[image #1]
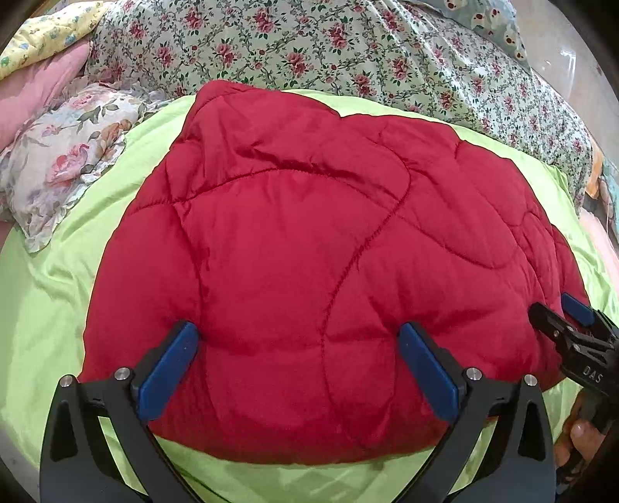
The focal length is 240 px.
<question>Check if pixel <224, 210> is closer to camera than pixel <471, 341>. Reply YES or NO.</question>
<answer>NO</answer>
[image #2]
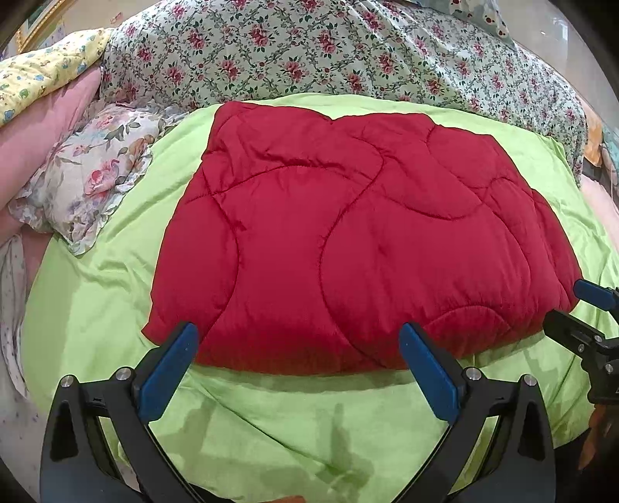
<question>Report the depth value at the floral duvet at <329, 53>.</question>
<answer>38.7 centimetres</answer>
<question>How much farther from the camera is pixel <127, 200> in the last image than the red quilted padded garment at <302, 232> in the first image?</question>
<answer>23.7 centimetres</answer>
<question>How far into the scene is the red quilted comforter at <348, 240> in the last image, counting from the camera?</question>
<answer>16.4 centimetres</answer>
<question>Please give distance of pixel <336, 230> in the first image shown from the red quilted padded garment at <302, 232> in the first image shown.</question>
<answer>1.7 centimetres</answer>
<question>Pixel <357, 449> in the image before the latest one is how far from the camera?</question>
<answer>7.7 centimetres</answer>
